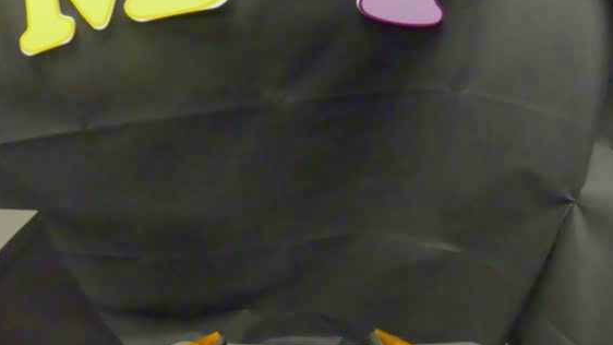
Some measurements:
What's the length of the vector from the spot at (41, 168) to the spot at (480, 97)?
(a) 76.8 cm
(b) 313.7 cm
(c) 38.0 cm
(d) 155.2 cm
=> a
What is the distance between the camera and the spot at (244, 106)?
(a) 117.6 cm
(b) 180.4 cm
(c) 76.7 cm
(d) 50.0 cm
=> d
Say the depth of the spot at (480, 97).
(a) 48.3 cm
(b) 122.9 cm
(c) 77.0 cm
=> a
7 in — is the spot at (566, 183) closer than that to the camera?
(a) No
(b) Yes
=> a
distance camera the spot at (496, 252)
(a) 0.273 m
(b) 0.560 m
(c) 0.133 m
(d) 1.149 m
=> b
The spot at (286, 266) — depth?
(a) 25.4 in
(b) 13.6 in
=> a
